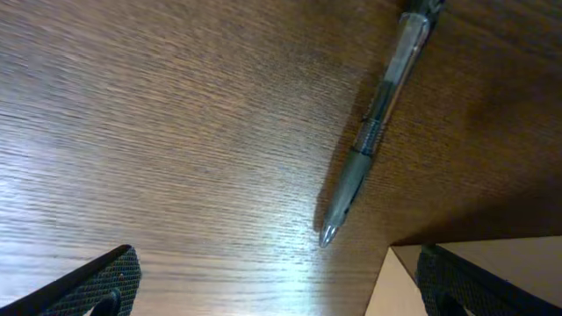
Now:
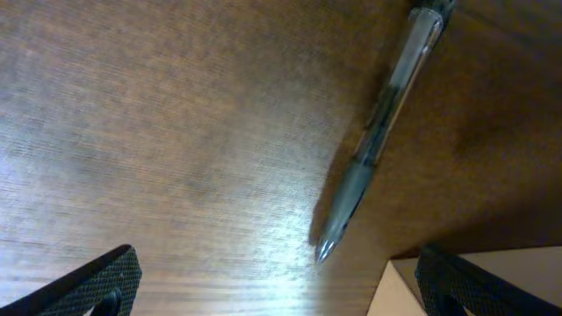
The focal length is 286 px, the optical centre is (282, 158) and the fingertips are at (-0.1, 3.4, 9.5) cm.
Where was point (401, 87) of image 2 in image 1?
[394, 83]
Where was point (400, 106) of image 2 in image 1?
[394, 100]
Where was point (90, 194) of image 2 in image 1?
[118, 181]
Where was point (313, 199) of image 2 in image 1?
[317, 187]
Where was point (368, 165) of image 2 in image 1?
[366, 155]
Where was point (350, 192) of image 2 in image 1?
[350, 181]
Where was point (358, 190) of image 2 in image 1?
[358, 178]
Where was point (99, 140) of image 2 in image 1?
[126, 134]
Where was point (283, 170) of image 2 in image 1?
[288, 160]
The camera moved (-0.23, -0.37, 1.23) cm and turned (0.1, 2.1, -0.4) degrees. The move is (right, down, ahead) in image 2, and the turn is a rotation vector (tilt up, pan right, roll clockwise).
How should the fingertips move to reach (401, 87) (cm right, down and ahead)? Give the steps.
In image 1: (394, 83)
Lens distortion: small
Without the rotation = (394, 83) rotated by (-0.1, -2.1, 0.4) degrees = (383, 85)
Disparity in x = 383 − 401 = -18 px
Pixels from centre = 383 − 282 = 101 px
Depth = (focal length × move right − pixels from centre × move ahead) ÷ disparity = (286 × (-0.23) − 101 × 1.23) ÷ (-18) = (-65.78 − 124.23) ÷ (-18) = -190.01 ÷ (-18) = 10.6 cm
Right of the camera = (x − centre x) × depth ÷ focal length = (401 − 282) × 10.6 ÷ 286 = 4.4 cm
Down from the camera = (y − centre y) × depth ÷ focal length = (87 − 158) × 10.6 ÷ 286 = -2.6 cm
Offset = (right, down, depth) − fingertips = (4.4, -2.6, 10.6) − (-0.1, 3.4, 9.5) = (4.5, -6.0, 1.1) cm
Is that point where the fingertips would close? no
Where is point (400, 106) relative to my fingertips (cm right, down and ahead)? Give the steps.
In image 1: (394, 100)
Lens distortion: small
Without the rotation = (394, 100) rotated by (-0.1, -2.1, 0.4) degrees = (382, 102)
Disparity in x = 382 − 400 = -18 px
Pixels from centre = 382 − 282 = 100 px
Depth = (focal length × move right − pixels from centre × move ahead) ÷ disparity = (286 × (-0.23) − 100 × 1.23) ÷ (-18) = (-65.78 − 123) ÷ (-18) = -188.78 ÷ (-18) = 10.5 cm
Right of the camera = (x − centre x) × depth ÷ focal length = (400 − 282) × 10.5 ÷ 286 = 4.3 cm
Down from the camera = (y − centre y) × depth ÷ focal length = (106 − 158) × 10.5 ÷ 286 = -1.9 cm
Offset = (right, down, depth) − fingertips = (4.3, -1.9, 10.5) − (-0.1, 3.4, 9.5) = (4.4, -5.3, 1.0) cm
Is that point where the fingertips would close? no
